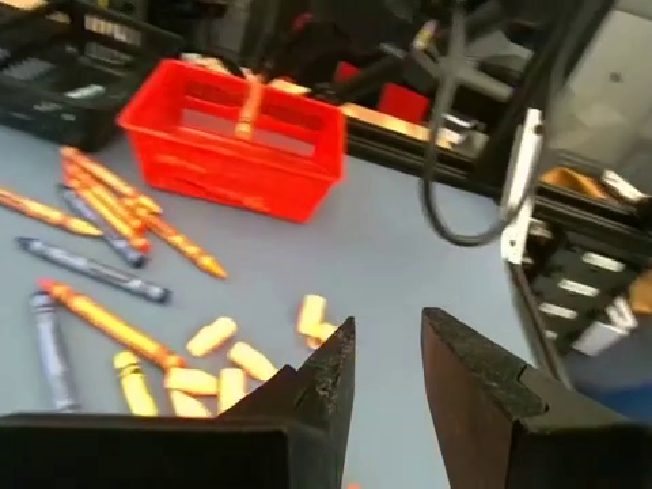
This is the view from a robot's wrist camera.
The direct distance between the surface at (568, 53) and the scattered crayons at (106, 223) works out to 406 millimeters.
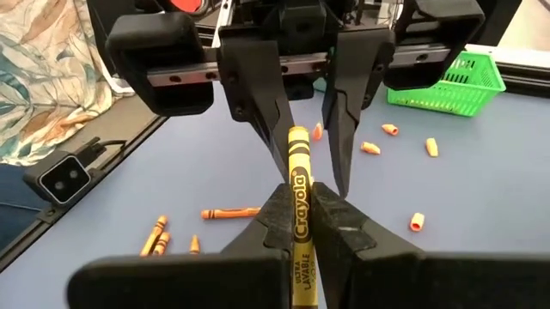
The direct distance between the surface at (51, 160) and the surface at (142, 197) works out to 100 millimeters.
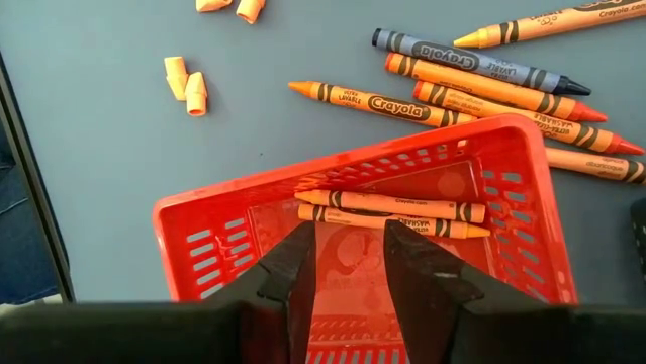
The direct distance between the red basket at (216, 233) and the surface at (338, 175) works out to 75 millimeters.
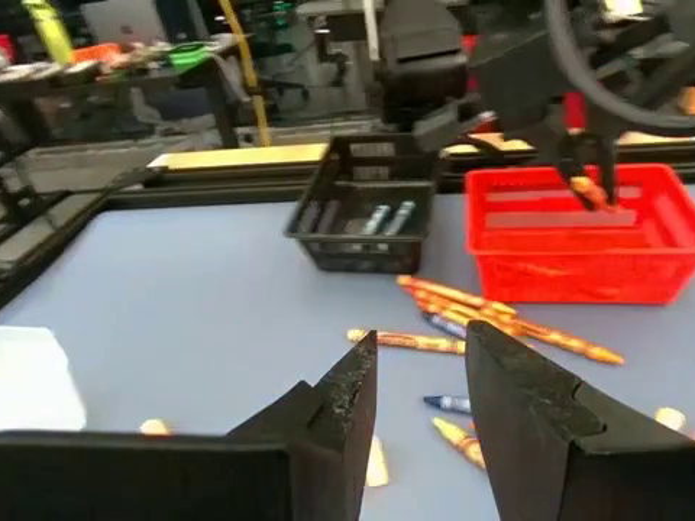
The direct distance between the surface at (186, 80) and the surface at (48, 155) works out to 2440 millimeters.
